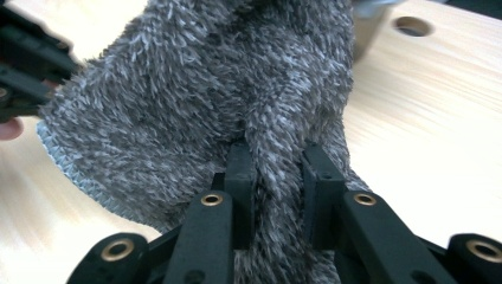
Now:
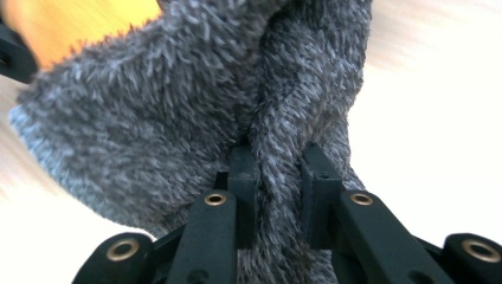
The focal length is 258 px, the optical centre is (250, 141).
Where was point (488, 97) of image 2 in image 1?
[476, 148]
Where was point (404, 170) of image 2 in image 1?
[402, 211]
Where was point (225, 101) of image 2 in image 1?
moved
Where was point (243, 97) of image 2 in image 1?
moved
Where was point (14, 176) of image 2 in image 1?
[82, 203]
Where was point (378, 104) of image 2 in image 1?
[380, 152]
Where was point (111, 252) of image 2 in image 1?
on the gripper
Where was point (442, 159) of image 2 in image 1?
[435, 201]
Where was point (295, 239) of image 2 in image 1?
moved
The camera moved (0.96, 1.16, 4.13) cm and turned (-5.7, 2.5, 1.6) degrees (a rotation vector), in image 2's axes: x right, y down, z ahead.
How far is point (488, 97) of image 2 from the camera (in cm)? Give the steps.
Same point in image 1: (476, 148)
Lens distortion: small
Without the rotation = (476, 148) rotated by (5.7, -2.5, -1.6) degrees = (457, 117)
Shift in x = 457 - 488 = -31 px
Pixels from centre = 457 - 250 = 207 px
Depth = (focal length * move right - pixels from centre * move ahead) / shift = (258 * 0.96 - 207 * 4.13) / (-31) = (247.68 - 854.91) / (-31) = -607.23 / (-31) = 19.6 cm
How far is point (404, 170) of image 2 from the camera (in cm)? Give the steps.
Same point in image 1: (402, 211)
Lens distortion: small
Without the rotation = (402, 211) rotated by (5.7, -2.5, -1.6) degrees = (386, 179)
Shift in x = 386 - 404 = -18 px
Pixels from centre = 386 - 250 = 136 px
Depth = (focal length * move right - pixels from centre * move ahead) / shift = (258 * 0.96 - 136 * 4.13) / (-18) = (247.68 - 561.68) / (-18) = -314 / (-18) = 17.4 cm
